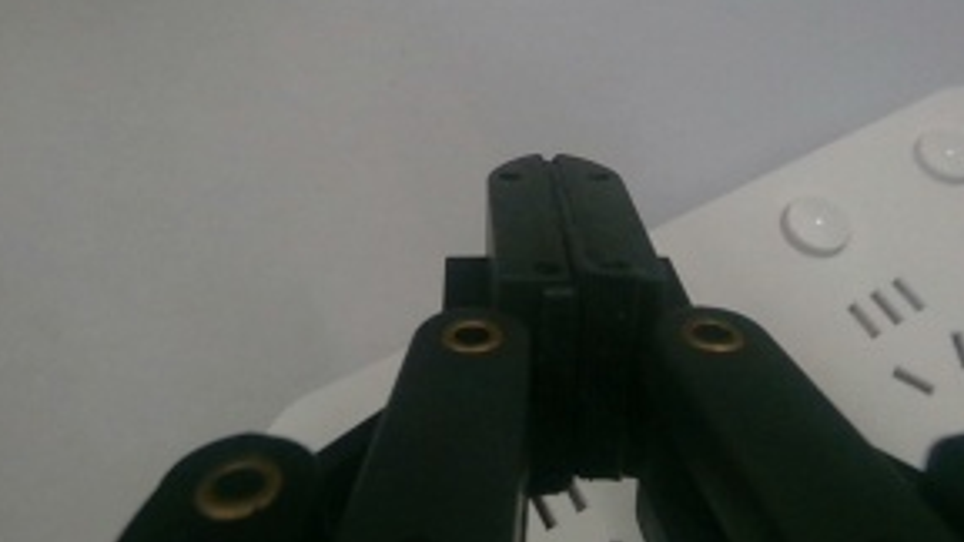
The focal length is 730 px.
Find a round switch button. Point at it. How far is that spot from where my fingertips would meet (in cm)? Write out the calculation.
Where the fingertips would meet: pixel (527, 226), depth ≈ 11.2 cm
Round switch button: pixel (815, 222), depth ≈ 16.1 cm
Ahead = object depth − fingertip depth = 16.1 − 11.2 = 4.9 cm
Right of the fingertips ≈ 6.8 cm
Down from the fingertips ≈ 0.3 cm
Straight-line distance = √(ahead² + right² + down²) = √(4.9² + 6.8² + 0.3²) = 8.4 cm
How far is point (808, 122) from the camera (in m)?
0.22
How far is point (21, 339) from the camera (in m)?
0.18
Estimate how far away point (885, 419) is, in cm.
13.8
